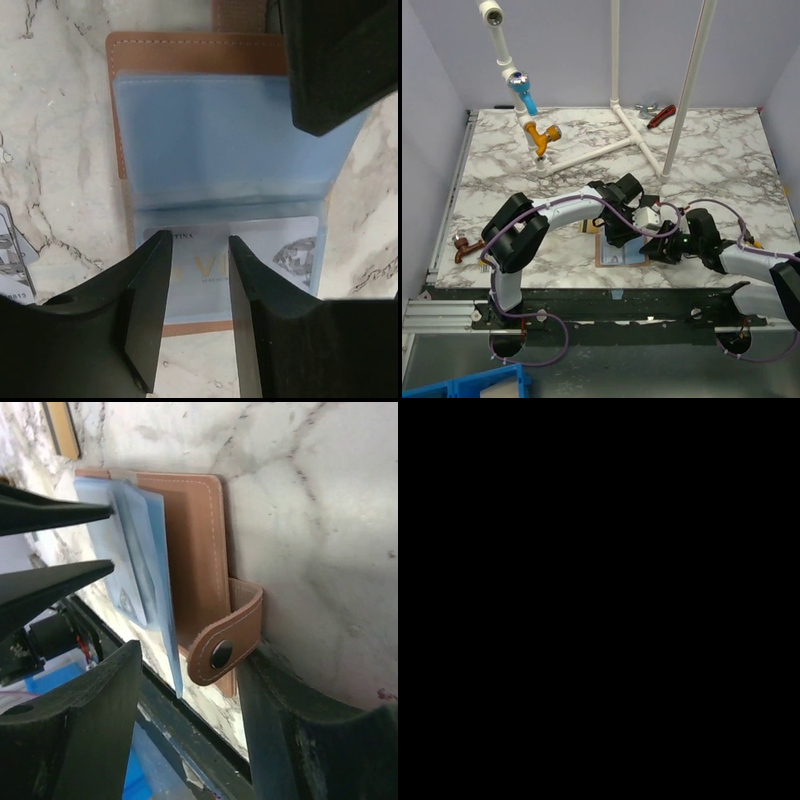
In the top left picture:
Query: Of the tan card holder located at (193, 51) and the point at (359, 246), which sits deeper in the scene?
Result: The point at (359, 246).
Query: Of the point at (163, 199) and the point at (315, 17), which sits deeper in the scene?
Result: The point at (163, 199).
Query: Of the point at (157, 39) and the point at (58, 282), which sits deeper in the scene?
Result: The point at (58, 282).
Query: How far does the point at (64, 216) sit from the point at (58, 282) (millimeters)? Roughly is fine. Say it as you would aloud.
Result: Forty millimetres.
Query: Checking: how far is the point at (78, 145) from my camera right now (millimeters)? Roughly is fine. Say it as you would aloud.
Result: One hundred forty-four millimetres.
